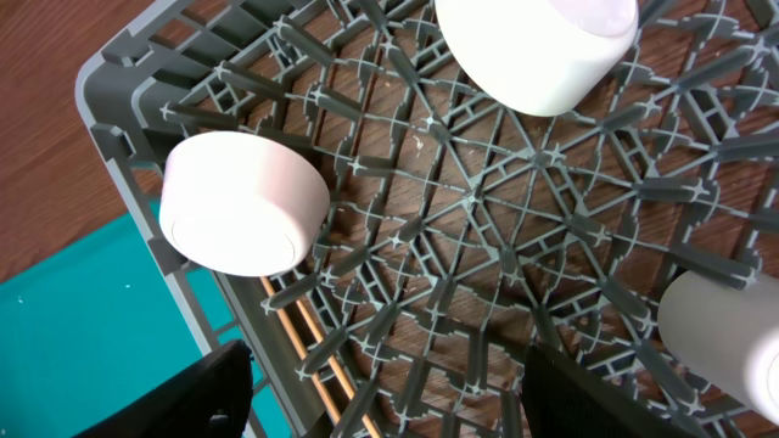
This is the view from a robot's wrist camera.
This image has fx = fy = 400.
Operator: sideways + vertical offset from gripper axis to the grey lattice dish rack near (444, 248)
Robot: right 47 mm / down 87 mm
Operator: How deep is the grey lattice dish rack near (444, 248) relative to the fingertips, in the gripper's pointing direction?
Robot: 213 mm
